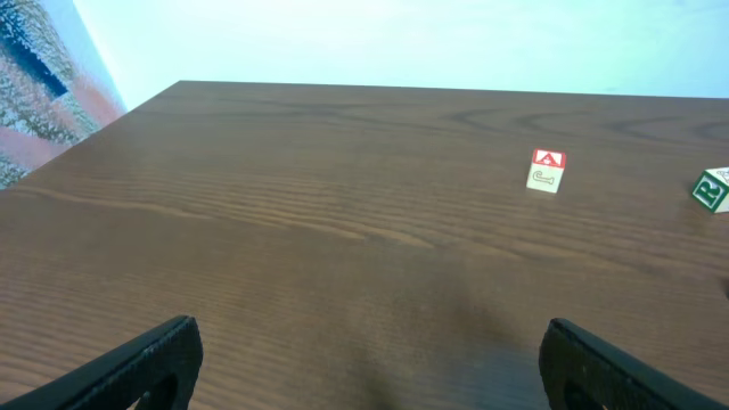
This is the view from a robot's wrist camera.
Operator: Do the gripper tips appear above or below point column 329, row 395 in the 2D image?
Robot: above
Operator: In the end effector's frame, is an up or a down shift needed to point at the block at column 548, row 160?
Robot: down
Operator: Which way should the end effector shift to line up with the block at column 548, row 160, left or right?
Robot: right
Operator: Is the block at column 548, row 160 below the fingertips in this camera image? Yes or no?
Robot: no
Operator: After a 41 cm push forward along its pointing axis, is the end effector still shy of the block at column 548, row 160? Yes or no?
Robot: no
